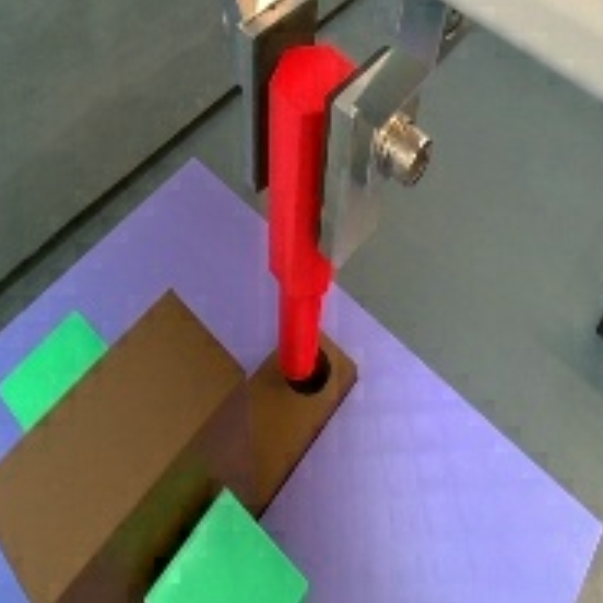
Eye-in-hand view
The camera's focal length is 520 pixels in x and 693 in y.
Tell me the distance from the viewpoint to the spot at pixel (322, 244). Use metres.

approx. 0.138 metres

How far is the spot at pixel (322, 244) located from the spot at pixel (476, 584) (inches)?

approx. 4.5 inches

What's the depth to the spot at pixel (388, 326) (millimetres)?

approx. 301 millimetres

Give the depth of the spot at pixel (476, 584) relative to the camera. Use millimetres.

approx. 185 millimetres

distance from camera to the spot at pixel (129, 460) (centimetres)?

approx. 11.7 centimetres

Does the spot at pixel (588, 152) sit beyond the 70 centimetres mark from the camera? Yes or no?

no

